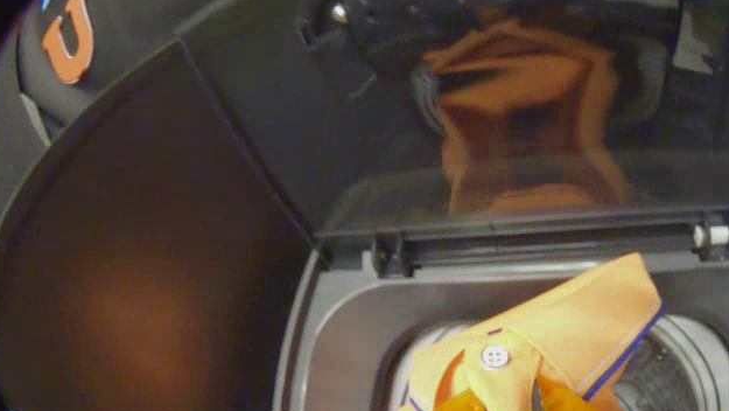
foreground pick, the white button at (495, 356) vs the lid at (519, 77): the white button
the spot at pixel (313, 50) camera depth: 17.7 centimeters
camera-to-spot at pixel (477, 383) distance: 12.1 centimeters
